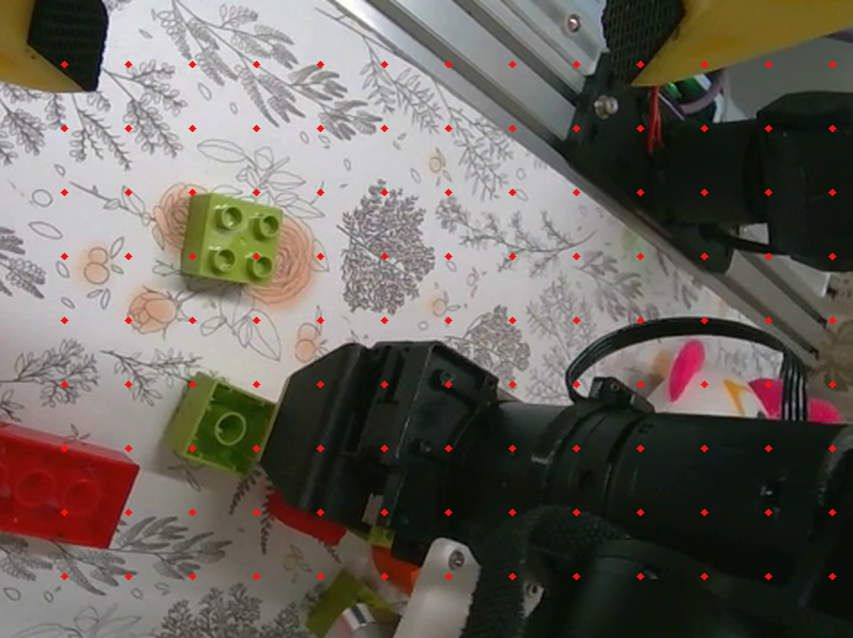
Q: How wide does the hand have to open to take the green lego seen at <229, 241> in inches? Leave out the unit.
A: 1.4
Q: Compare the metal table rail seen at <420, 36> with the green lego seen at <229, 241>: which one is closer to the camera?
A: green lego
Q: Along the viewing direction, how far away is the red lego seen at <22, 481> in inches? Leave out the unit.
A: 9.1
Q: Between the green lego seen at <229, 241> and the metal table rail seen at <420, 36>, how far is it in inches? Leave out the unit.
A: 5.8
